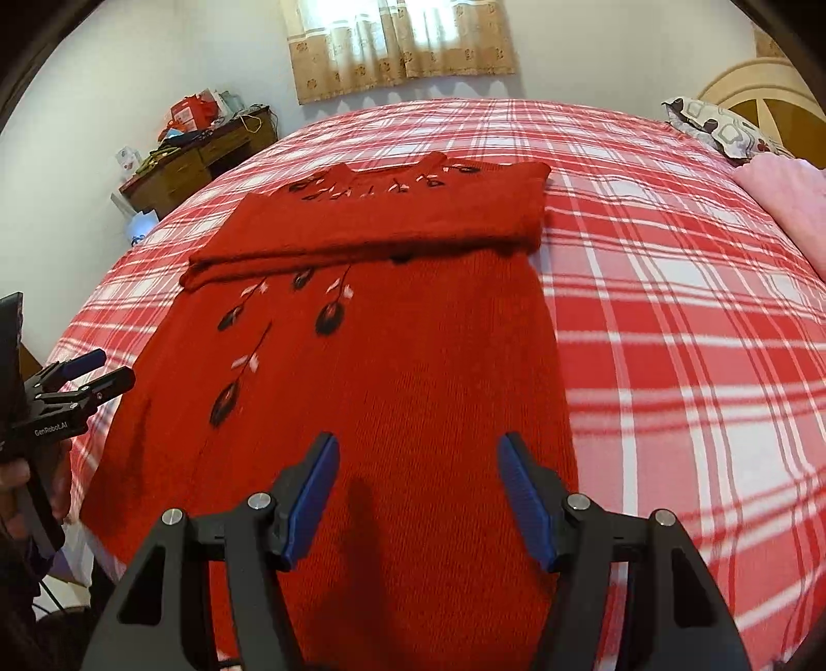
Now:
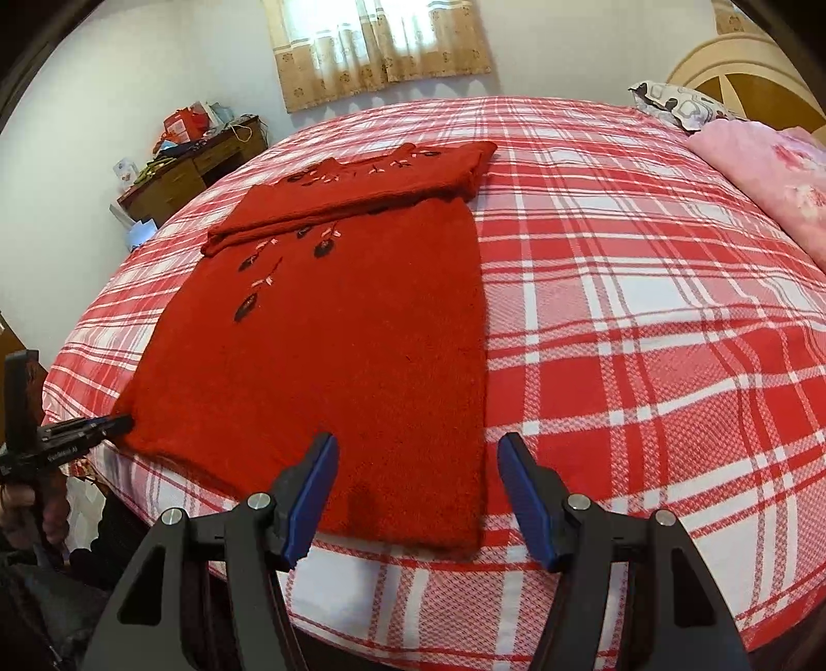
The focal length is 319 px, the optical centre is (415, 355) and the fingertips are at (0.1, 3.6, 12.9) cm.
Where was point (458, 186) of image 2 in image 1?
[521, 237]
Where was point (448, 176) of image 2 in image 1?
[505, 220]
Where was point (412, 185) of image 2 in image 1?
[455, 226]
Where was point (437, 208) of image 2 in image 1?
[490, 265]
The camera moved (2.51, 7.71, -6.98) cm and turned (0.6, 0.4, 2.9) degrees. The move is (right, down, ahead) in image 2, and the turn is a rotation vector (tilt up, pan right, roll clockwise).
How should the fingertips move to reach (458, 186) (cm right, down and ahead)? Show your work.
Same point in image 1: (521, 237)
Lens distortion: noticeable, but triangulation still works here
Corrected for the turn = (521, 237) rotated by (-0.6, -0.4, -2.9) degrees = (512, 236)
Shift in x = 512 - 458 = 54 px
Pixels from centre = 512 - 415 = 97 px
Depth = (focal length * move right - pixels from centre * move ahead) / shift = (319 * 2.51 - 97 * (-6.98)) / 54 = (800.69 - (-677.06)) / 54 = 1477.75 / 54 = 27.4 cm
Right of the camera ~ 4.1 cm
Down from the camera ~ -16.4 cm
Offset = (right, down, depth) - fingertips = (4.1, -16.4, 27.4) - (0.1, 3.6, 12.9) = (4.0, -20.0, 14.5) cm
Would the fingertips close on that exact spot? no
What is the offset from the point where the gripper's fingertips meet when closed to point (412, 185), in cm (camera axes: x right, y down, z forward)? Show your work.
Same point in image 1: (455, 226)
Lens distortion: too large to triangulate
Depth by eye ~ 28.4 cm
Right of the camera ~ -0.3 cm
Down from the camera ~ -16.9 cm
Offset = (right, down, depth) - fingertips = (-0.3, -16.9, 28.4) - (0.1, 3.6, 12.9) = (-0.4, -20.5, 15.5) cm
Would the fingertips close on that exact spot? no
